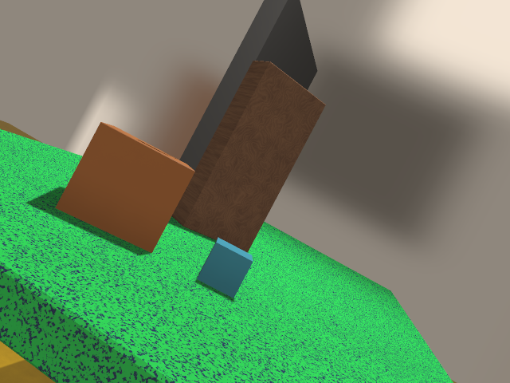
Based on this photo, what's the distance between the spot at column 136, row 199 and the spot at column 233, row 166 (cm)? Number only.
25.5

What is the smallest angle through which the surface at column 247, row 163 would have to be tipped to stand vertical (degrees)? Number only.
0

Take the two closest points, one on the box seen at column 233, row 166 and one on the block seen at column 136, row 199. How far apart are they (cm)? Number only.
11.4

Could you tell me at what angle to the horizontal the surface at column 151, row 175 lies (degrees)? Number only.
90

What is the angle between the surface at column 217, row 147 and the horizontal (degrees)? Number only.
90

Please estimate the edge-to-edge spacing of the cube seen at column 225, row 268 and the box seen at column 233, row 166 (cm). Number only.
20.2

